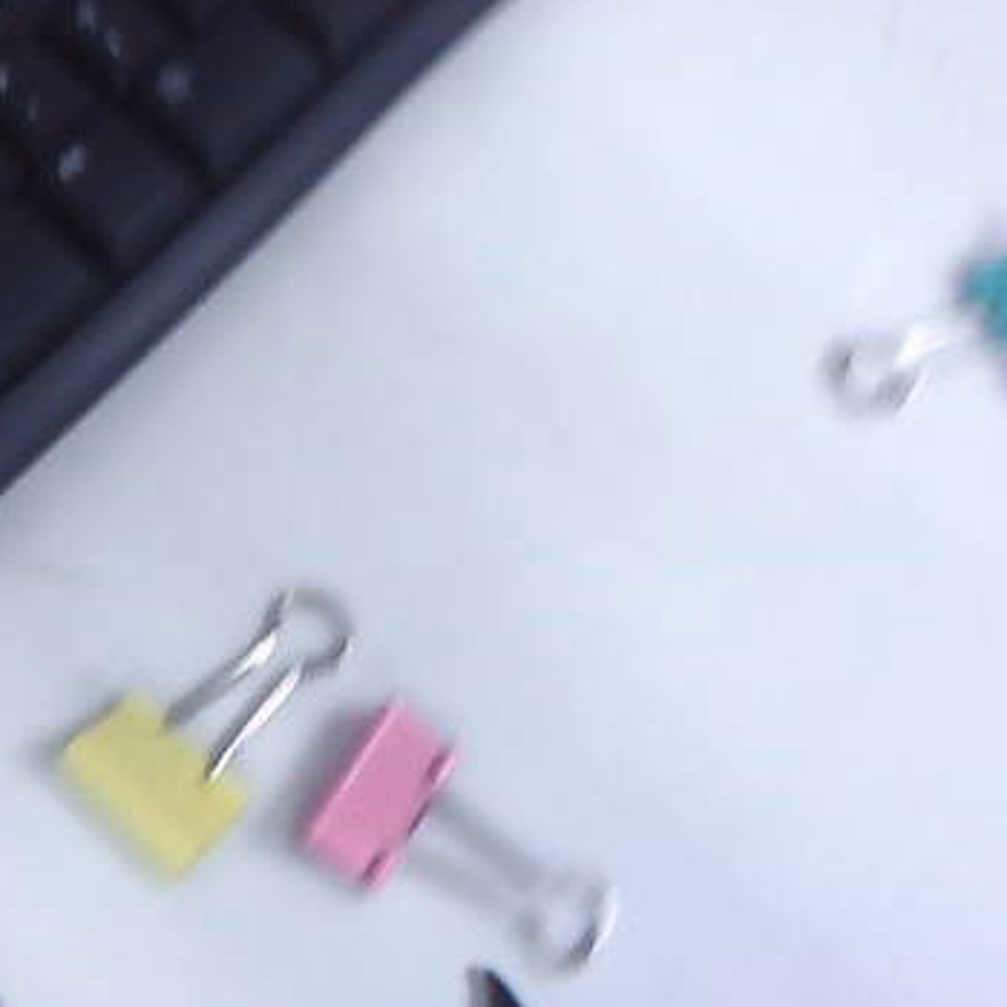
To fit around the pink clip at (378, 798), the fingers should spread 0.015 metres.
